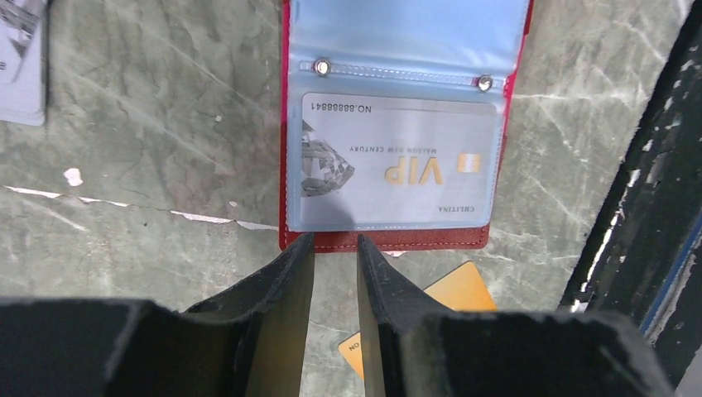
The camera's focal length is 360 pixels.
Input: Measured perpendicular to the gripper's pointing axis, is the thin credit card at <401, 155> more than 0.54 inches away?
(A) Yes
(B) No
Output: A
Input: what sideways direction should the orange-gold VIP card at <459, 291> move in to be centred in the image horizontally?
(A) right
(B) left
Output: B
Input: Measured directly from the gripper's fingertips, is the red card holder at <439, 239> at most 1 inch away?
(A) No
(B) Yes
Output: A
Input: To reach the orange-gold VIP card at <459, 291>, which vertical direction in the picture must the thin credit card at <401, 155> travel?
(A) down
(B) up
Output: A
